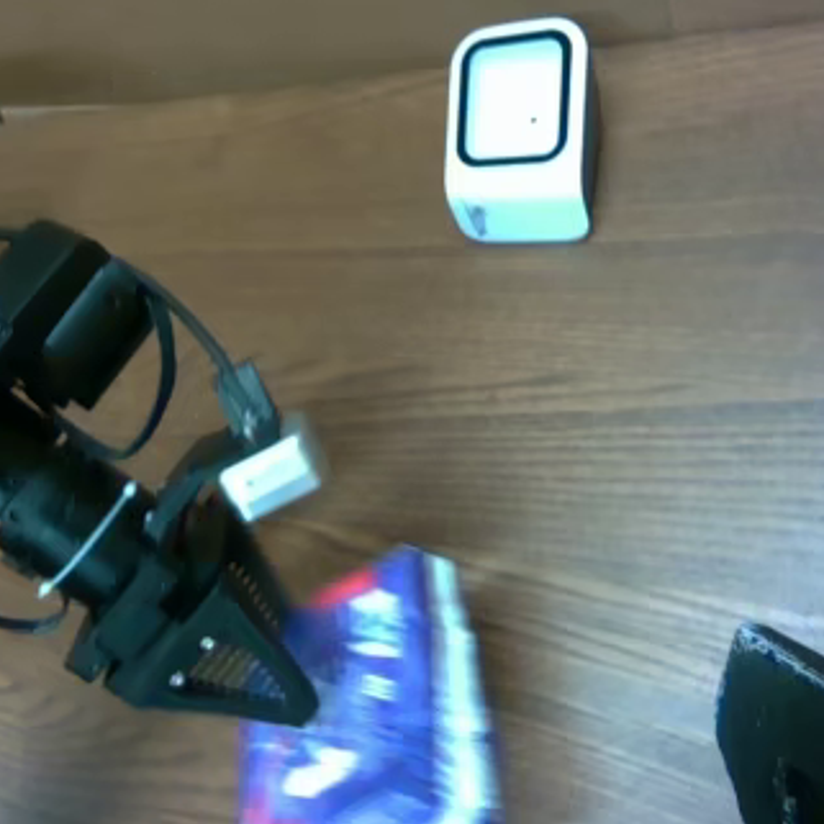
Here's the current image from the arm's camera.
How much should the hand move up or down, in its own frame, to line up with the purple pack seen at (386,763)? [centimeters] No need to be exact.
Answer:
down by 26
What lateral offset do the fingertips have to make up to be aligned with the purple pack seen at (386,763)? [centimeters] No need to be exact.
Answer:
right by 3
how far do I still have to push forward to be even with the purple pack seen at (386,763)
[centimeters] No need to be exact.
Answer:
20
